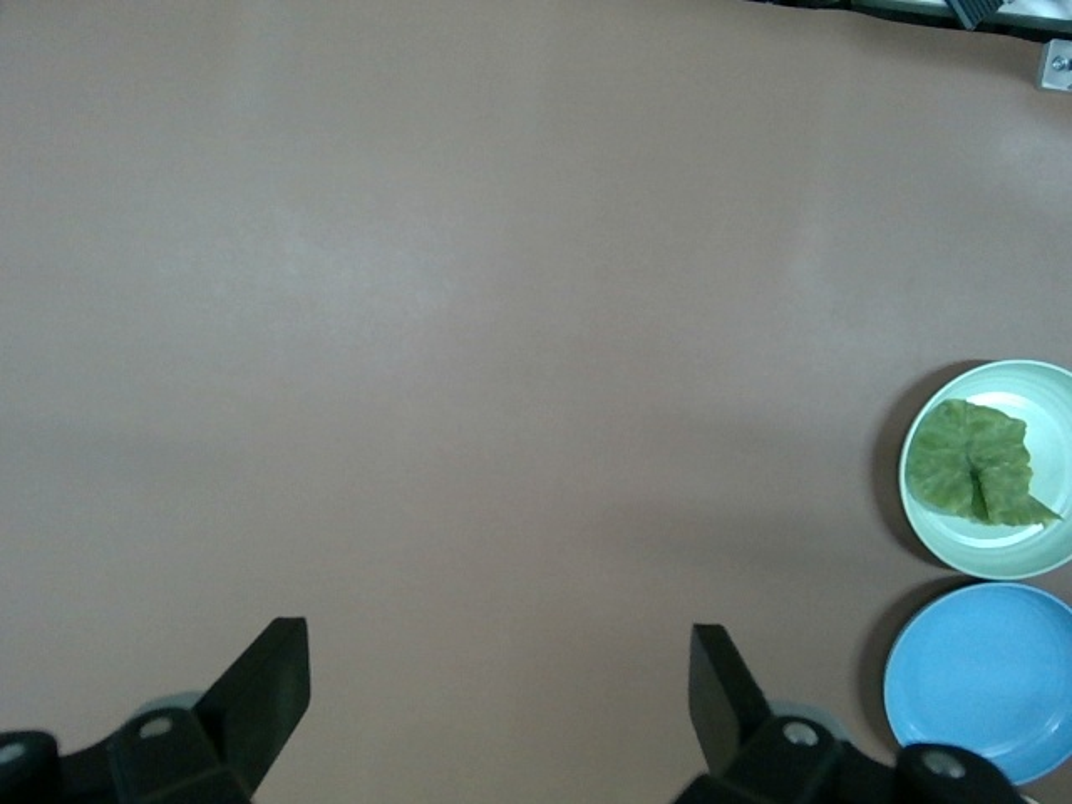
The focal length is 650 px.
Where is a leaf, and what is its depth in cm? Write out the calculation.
Position in the image: (968, 459)
Edge pixels: (973, 520), (1005, 414)
Apparent size = sqrt((1005 - 973)**2 + (520 - 414)**2) = 111 px
Real size ~ 10.0 cm
Distance from the camera = focal length * real size / apparent size = 650 * 10.0 / 111 = 58.6 cm
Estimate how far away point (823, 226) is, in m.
0.580
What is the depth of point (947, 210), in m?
0.579
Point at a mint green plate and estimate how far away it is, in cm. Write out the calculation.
Position in the image: (1025, 389)
Edge pixels: (984, 365), (984, 577)
Apparent size = 577 - 365 = 212 px
Real size ~ 19.4 cm
Distance from the camera = focal length * real size / apparent size = 650 * 19.4 / 212 = 59.5 cm
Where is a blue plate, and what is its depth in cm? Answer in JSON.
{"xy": [980, 662], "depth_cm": 60.8}
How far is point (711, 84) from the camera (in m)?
0.570
